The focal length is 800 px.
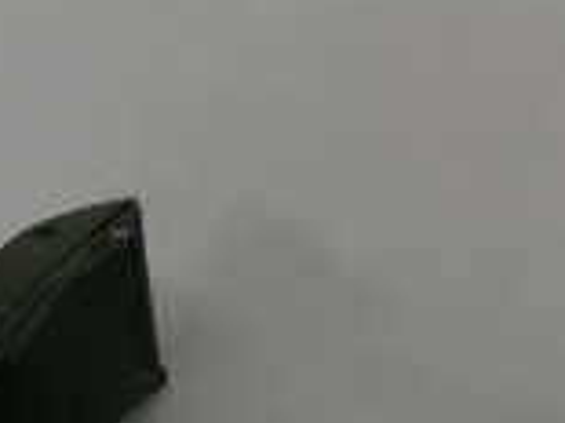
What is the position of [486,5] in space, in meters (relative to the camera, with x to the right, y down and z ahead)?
(0.031, -0.032, 0.118)

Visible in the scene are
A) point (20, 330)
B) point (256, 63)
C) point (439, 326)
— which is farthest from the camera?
point (256, 63)

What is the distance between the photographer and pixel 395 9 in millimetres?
121

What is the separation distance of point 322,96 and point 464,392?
0.047 metres

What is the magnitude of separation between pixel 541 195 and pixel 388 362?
3.1cm

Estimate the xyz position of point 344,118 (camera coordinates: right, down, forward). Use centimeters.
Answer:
(0.9, -1.4, 11.5)

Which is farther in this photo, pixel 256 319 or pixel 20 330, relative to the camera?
pixel 256 319

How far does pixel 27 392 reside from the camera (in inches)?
2.73

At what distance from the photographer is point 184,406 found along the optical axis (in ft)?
0.339

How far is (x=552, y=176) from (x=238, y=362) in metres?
0.048

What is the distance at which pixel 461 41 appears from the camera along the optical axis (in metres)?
0.117

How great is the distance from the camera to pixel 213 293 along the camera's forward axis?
4.28 inches

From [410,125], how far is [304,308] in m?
0.030

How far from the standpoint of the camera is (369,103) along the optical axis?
0.379ft

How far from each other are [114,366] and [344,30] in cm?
6.3

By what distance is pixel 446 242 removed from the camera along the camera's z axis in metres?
0.105

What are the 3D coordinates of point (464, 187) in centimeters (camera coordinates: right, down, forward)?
(2.5, -0.3, 10.7)

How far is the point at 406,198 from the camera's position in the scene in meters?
0.109

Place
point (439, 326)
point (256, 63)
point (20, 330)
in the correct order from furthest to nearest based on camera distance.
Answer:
point (256, 63) > point (439, 326) > point (20, 330)

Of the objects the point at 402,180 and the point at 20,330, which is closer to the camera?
the point at 20,330

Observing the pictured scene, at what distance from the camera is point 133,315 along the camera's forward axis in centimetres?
8.7
